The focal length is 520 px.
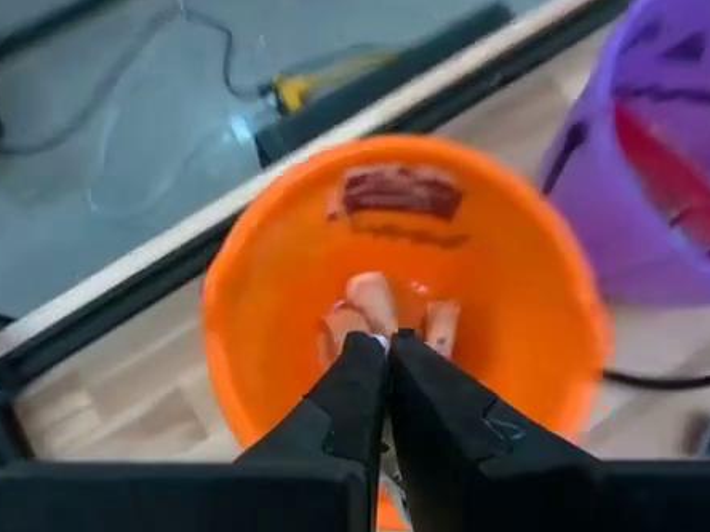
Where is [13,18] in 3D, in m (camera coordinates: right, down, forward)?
(-0.953, -0.691, 1.398)

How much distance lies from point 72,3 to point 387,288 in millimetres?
1544

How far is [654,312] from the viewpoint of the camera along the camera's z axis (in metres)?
0.359

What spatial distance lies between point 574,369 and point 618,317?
0.165 meters

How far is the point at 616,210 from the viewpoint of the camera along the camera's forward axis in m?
0.248

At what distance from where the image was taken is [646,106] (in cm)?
36.9

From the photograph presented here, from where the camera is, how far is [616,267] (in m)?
0.289

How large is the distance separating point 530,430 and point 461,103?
34.8 cm

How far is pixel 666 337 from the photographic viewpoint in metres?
0.354

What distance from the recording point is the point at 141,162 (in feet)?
4.236

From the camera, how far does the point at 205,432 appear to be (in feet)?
1.109

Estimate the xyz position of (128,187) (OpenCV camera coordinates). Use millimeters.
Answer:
(-567, -196, 1274)

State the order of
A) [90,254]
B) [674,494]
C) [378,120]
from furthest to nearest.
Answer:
[90,254] > [378,120] > [674,494]

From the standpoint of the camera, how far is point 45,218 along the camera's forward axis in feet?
4.113

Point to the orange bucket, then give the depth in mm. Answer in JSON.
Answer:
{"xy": [304, 293], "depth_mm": 306}

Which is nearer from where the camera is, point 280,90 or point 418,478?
point 418,478

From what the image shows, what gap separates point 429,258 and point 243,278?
0.131 m

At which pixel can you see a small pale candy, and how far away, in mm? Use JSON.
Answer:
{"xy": [366, 301], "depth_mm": 321}

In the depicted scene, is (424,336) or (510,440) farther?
(424,336)
